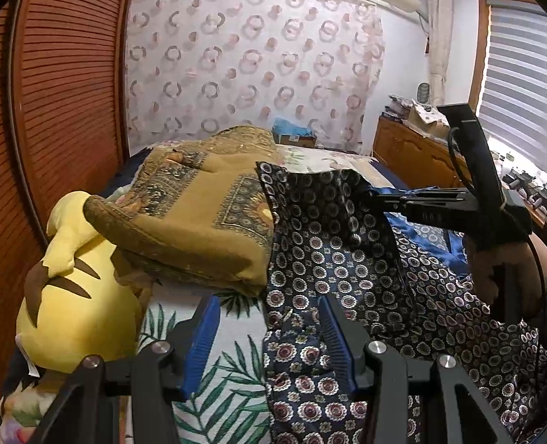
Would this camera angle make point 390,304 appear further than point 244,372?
Yes

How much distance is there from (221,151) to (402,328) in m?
0.317

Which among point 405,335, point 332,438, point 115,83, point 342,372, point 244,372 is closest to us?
point 342,372

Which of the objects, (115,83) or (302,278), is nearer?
(302,278)

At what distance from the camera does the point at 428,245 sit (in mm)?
311

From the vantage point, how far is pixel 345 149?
2.293 m

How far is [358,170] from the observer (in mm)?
1357

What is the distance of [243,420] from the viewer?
0.414 feet

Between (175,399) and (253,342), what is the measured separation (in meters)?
0.132

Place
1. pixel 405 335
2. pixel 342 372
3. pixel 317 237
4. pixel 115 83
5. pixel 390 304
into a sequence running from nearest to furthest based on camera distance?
pixel 342 372 < pixel 405 335 < pixel 390 304 < pixel 317 237 < pixel 115 83

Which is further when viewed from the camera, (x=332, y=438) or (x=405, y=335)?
(x=405, y=335)

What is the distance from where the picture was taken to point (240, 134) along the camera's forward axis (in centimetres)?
39.4

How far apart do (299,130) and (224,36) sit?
1.062 meters

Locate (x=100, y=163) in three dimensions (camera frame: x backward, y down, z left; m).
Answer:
(-0.859, -0.263, 0.743)

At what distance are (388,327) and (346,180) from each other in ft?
0.553

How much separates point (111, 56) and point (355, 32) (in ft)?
6.442

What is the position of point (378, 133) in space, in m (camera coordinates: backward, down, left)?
(-2.248, -0.916, -1.070)

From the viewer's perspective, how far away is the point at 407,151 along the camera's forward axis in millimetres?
1833

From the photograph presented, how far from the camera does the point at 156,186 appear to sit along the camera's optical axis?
0.836 feet

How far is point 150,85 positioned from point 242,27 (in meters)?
0.902

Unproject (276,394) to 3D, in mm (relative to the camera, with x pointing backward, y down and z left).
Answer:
(-143, 120, -2)

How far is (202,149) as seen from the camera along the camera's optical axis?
0.342 meters

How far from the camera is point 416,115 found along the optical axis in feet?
5.463
